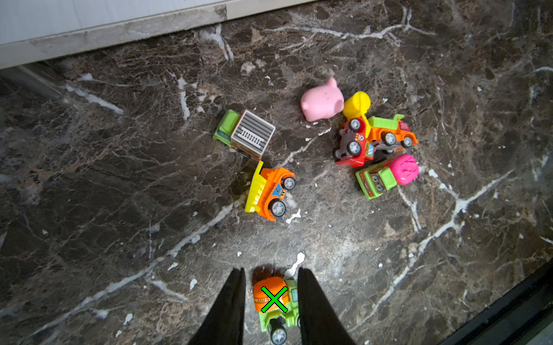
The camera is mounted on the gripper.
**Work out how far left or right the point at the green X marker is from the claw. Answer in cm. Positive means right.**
0.2

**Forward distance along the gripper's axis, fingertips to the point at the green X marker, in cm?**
3.4

